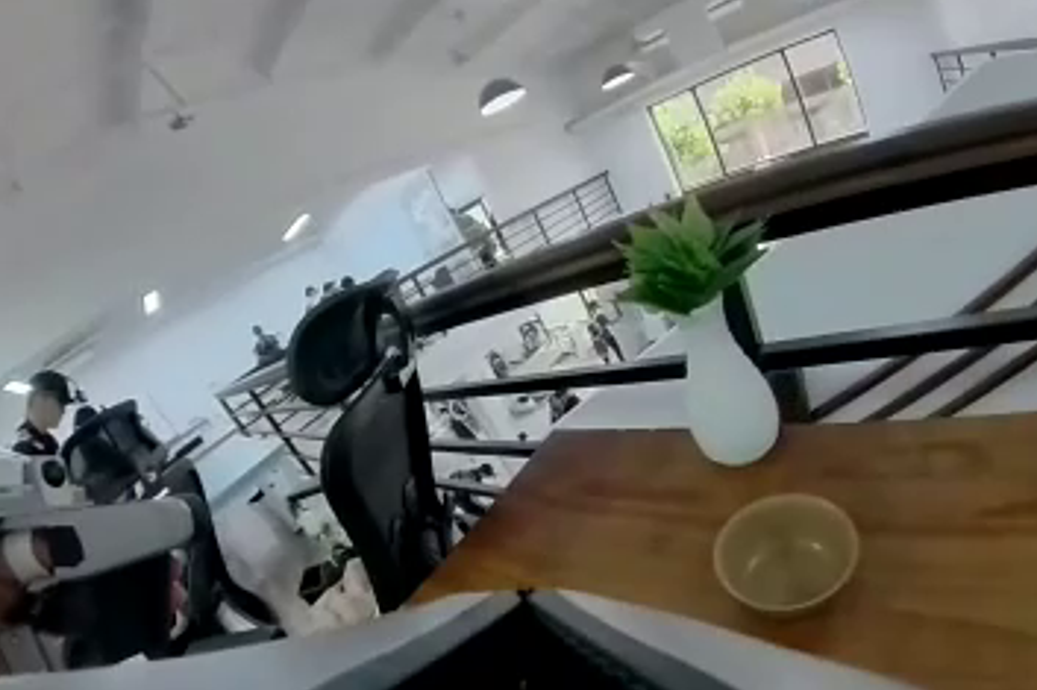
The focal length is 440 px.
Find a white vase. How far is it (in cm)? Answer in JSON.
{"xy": [732, 415], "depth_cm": 48.4}
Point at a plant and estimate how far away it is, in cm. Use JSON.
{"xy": [680, 256], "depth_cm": 41.1}
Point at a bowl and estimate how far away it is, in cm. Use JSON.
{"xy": [785, 556], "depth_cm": 37.3}
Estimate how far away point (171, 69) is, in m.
2.795
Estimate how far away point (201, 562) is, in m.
1.083
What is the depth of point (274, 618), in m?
1.287
